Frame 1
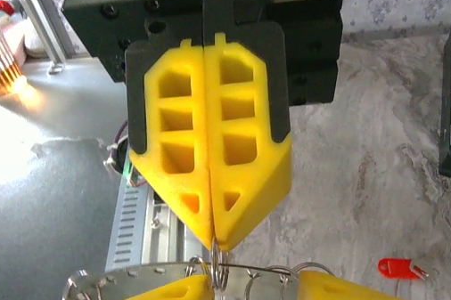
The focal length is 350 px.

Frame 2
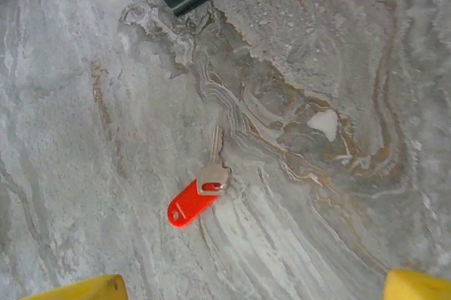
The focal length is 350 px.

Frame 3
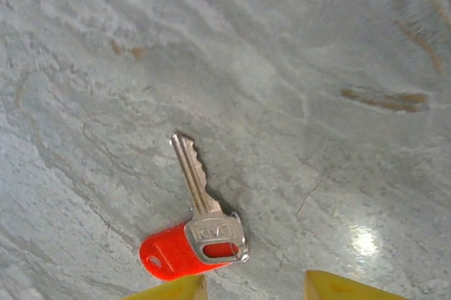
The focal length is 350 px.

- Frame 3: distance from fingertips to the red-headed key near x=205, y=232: 4.1 cm
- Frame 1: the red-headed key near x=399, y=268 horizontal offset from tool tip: Right by 15.9 cm
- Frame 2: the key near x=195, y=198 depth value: 24.9 cm
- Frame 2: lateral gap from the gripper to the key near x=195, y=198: Left by 4.0 cm
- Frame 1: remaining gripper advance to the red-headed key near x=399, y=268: 21.6 cm
